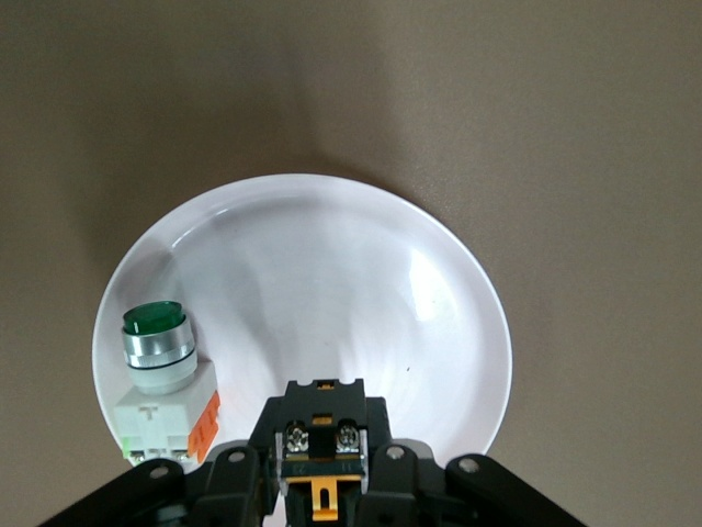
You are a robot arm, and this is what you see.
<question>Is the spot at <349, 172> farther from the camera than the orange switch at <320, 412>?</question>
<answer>Yes.</answer>
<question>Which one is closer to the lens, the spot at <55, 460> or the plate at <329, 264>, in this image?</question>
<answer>The closer one is the plate at <329, 264>.</answer>
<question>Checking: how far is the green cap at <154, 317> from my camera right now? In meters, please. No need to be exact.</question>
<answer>Close to 0.17 m.</answer>
